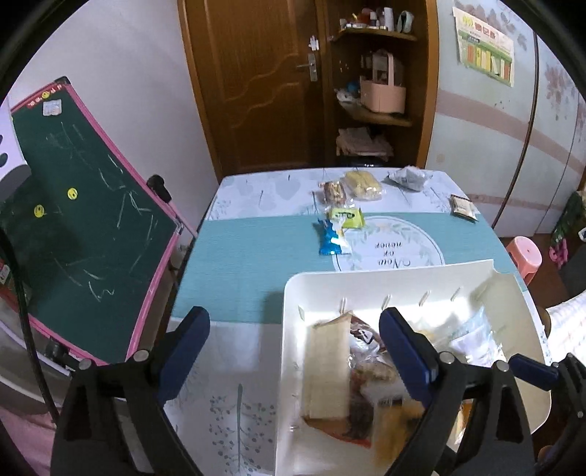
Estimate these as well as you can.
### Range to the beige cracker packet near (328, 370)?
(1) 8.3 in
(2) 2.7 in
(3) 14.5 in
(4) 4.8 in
(1) 8.3 in

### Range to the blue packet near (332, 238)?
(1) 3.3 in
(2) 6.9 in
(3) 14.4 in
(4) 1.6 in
(3) 14.4 in

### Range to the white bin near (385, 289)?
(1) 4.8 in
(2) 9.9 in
(2) 9.9 in

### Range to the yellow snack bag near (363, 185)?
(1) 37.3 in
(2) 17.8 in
(2) 17.8 in

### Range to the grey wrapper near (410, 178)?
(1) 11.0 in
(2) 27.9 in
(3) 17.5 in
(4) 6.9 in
(3) 17.5 in

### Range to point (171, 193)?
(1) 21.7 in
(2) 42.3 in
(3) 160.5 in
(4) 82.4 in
(2) 42.3 in

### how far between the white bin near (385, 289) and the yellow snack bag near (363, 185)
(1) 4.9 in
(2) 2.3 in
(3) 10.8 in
(3) 10.8 in

